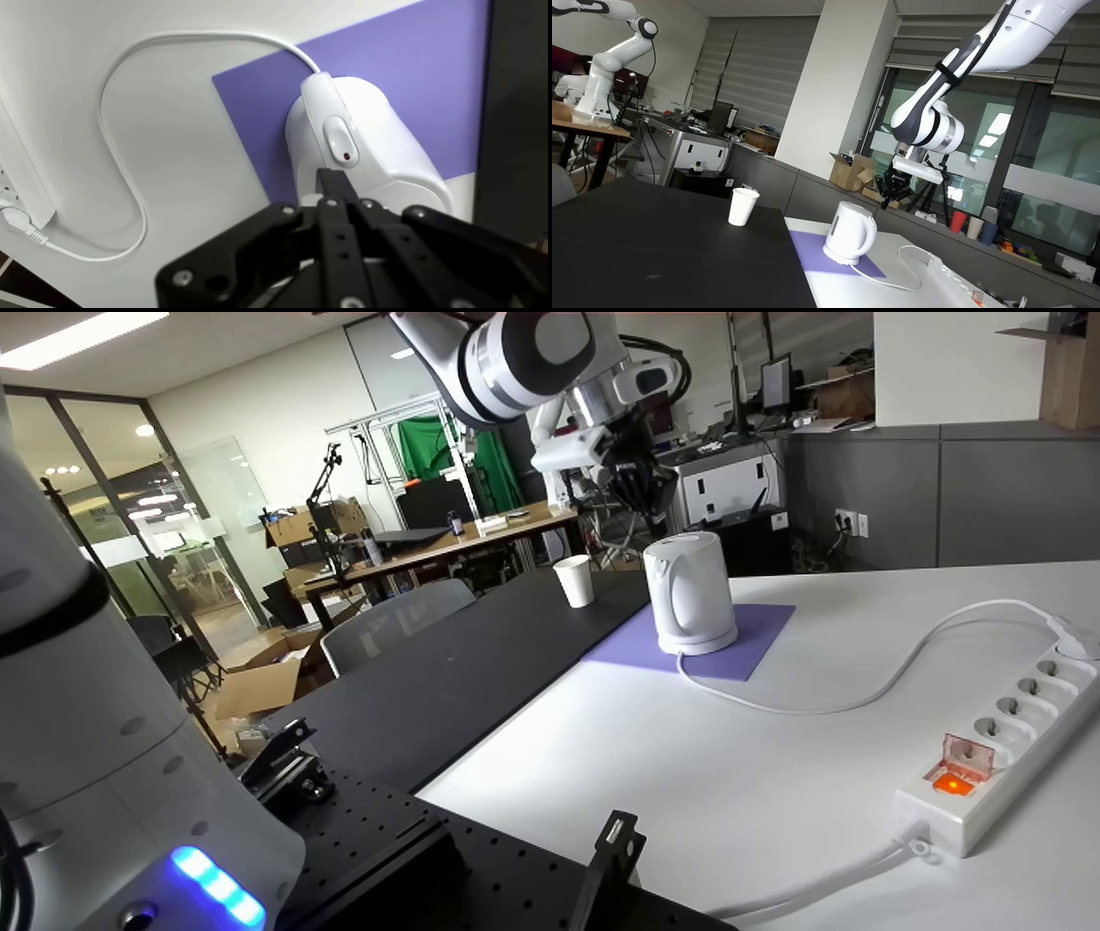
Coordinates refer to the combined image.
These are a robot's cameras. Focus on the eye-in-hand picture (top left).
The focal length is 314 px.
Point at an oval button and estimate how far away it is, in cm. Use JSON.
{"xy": [338, 135], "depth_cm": 21.8}
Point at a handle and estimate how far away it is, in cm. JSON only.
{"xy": [318, 96], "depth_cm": 24.5}
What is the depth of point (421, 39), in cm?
34.4
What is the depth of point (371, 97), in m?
0.315
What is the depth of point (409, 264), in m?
0.086
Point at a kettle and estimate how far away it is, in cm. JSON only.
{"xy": [381, 115], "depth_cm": 28.2}
